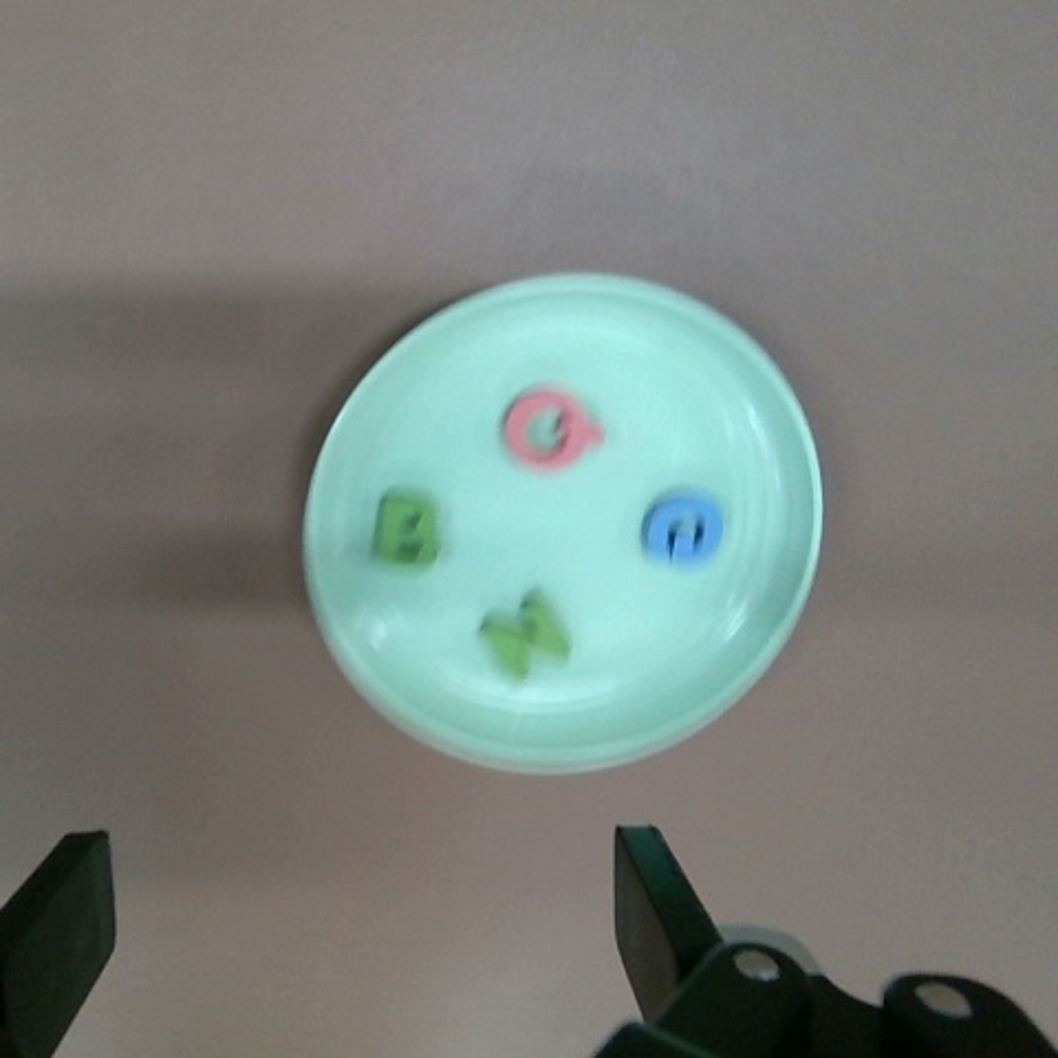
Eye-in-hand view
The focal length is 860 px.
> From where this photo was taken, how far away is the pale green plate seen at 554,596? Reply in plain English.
The pale green plate seen at 554,596 has a depth from the camera of 35.9 centimeters.
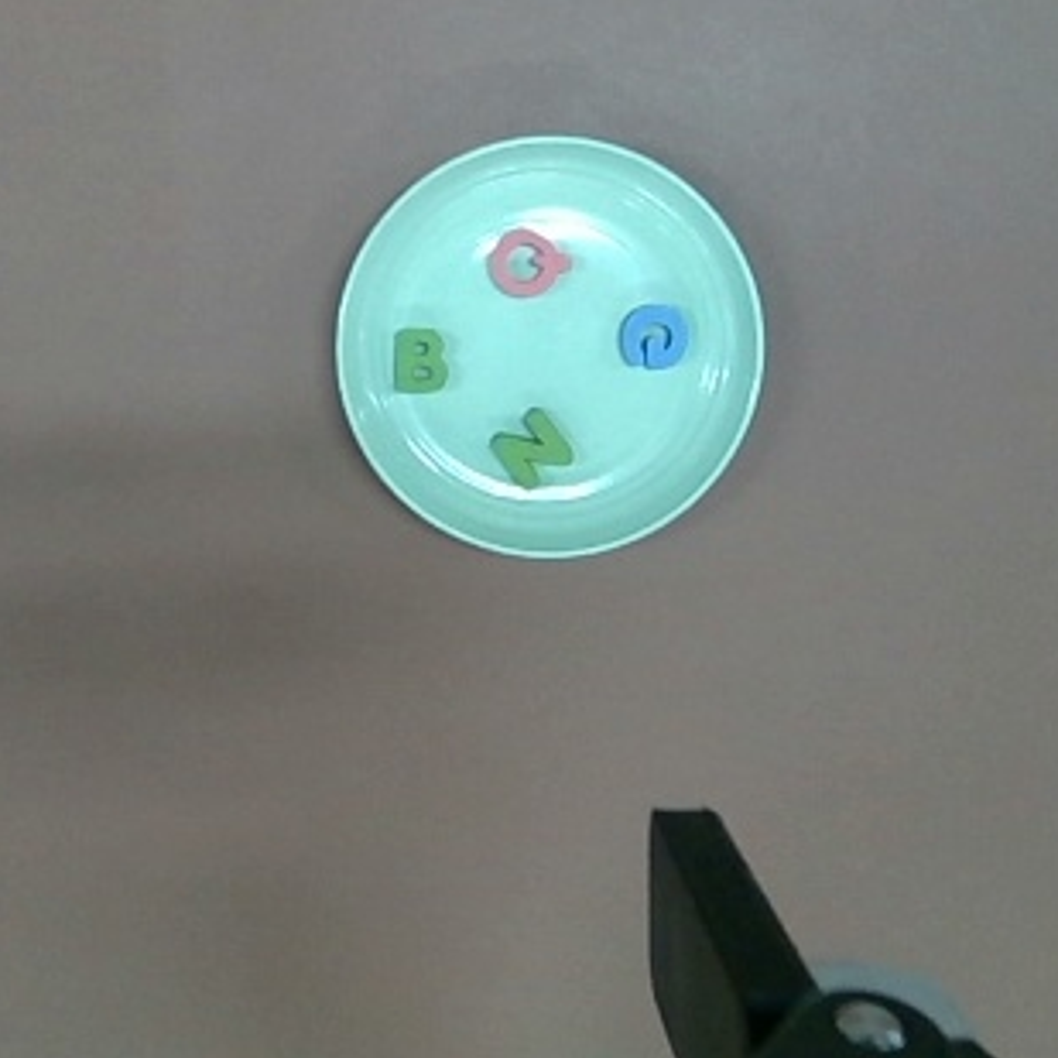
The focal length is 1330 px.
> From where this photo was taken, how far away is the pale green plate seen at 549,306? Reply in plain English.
The pale green plate seen at 549,306 has a depth from the camera of 63.7 centimeters.
